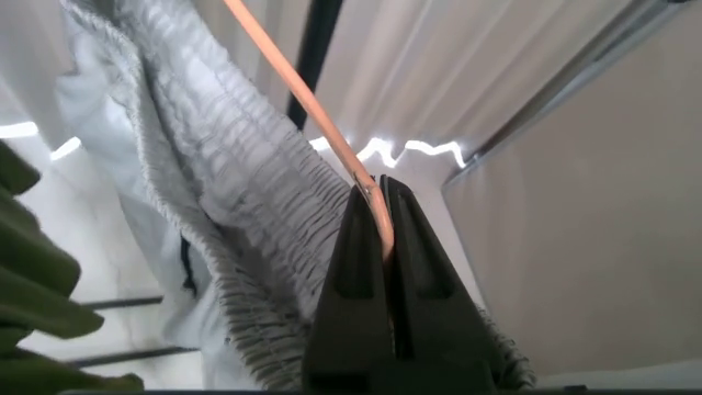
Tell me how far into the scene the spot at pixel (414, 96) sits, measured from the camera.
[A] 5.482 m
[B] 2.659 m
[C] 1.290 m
[C] 1.290 m

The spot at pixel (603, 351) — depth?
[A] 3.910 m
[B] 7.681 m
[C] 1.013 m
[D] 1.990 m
[C] 1.013 m

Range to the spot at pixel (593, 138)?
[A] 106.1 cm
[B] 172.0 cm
[A] 106.1 cm

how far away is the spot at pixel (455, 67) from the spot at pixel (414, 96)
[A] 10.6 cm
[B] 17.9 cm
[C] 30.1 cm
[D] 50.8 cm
[B] 17.9 cm

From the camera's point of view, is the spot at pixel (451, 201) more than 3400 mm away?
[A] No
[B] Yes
[A] No

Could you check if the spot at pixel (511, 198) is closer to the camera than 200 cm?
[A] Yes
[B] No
[A] Yes

